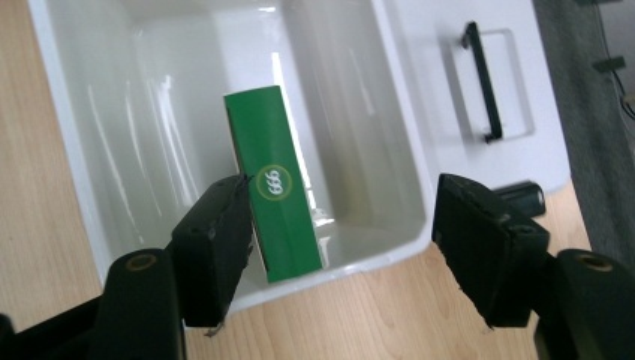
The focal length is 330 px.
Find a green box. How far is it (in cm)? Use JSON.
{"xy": [273, 215], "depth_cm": 15.2}
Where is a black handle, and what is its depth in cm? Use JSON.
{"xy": [481, 81], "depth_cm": 27.5}
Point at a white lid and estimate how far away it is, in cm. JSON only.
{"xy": [517, 90], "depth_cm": 32.0}
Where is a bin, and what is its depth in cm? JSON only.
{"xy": [68, 141], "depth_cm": 15.5}
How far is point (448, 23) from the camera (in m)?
0.309
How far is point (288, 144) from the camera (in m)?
0.155
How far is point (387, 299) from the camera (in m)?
0.311
